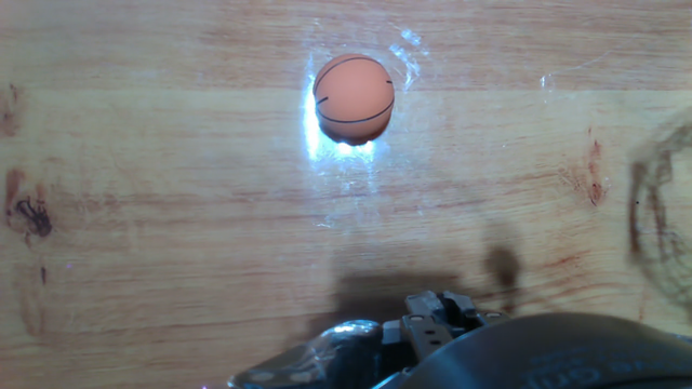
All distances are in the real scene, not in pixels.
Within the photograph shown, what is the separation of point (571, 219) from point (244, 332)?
27.7cm

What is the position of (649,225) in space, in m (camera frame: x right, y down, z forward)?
(0.238, 0.022, 0.395)

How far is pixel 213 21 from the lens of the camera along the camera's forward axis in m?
0.39

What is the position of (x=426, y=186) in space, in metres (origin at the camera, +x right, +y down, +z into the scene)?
(0.059, -0.009, 0.392)

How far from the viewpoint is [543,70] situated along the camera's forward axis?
39.1 centimetres

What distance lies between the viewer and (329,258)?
0.39 metres

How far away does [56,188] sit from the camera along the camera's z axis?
0.39 meters

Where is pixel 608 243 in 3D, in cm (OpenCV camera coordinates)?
(20.5, 3.7, 39.5)

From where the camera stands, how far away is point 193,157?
0.39m

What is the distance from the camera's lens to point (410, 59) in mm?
390

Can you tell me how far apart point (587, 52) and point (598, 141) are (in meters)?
0.07

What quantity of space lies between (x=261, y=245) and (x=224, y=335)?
7.8cm

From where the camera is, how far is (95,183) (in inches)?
15.29

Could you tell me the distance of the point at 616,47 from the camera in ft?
1.28

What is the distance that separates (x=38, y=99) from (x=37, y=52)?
0.04m

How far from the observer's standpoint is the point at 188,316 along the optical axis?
15.43 inches

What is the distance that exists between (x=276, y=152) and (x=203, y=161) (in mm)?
58

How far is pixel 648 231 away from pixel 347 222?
24.2 centimetres
